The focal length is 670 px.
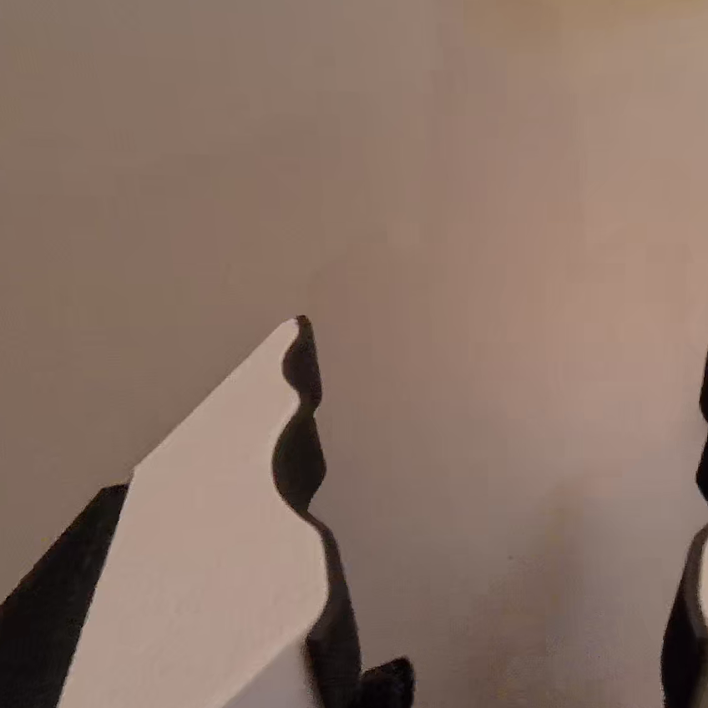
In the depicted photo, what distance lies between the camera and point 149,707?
6.7cm

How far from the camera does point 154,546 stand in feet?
0.282

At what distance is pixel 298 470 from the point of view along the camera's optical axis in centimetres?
10.5

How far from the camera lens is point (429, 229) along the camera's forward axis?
215mm

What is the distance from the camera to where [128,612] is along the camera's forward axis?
3.06 inches

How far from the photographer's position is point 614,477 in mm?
173

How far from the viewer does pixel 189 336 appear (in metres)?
0.201

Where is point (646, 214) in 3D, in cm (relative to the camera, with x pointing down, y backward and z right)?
(-4.7, -21.5, 10.0)

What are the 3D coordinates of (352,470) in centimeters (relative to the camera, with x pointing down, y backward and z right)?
(3.1, -17.9, 0.2)

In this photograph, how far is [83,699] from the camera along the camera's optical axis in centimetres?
6.9

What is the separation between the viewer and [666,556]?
0.532 ft
